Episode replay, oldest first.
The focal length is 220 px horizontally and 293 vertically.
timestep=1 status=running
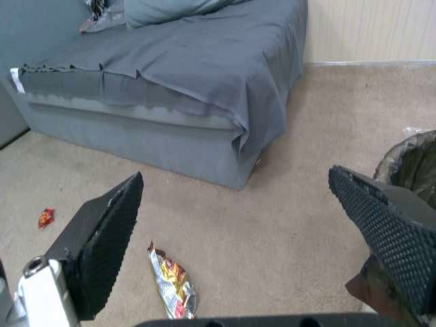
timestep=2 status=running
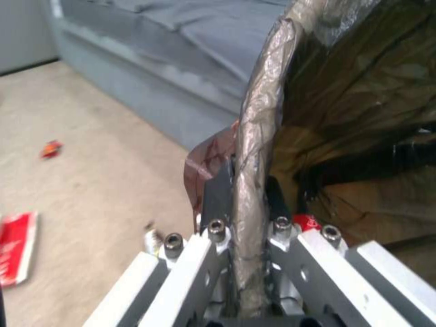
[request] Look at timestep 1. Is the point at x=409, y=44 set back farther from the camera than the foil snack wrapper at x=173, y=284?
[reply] Yes
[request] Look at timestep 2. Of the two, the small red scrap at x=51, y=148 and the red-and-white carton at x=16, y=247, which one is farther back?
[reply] The small red scrap
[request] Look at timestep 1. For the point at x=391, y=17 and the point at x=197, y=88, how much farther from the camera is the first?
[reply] About 42.0 cm
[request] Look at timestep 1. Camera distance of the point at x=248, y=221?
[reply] About 62.9 cm
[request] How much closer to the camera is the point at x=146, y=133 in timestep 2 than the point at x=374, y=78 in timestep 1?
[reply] 20.6 cm
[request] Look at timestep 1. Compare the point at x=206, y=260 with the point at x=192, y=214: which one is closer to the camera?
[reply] The point at x=206, y=260
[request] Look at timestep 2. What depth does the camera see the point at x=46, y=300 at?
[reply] About 40.3 cm
